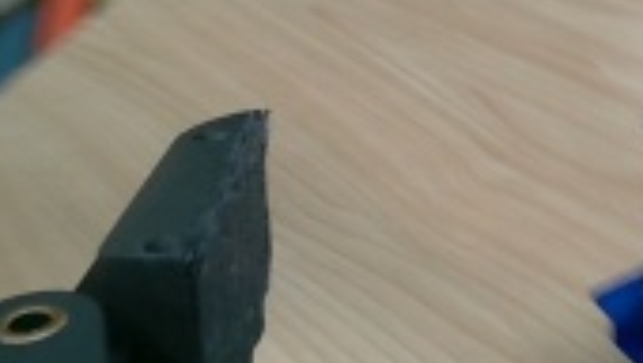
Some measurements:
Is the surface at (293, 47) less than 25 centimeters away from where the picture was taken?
no

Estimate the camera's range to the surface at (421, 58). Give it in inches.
15.2 inches

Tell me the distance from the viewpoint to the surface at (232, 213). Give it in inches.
3.3 inches

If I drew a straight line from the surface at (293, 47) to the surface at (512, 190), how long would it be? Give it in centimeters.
15.1 centimeters

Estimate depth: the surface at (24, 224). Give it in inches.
11.9 inches

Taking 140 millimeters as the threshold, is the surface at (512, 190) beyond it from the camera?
yes

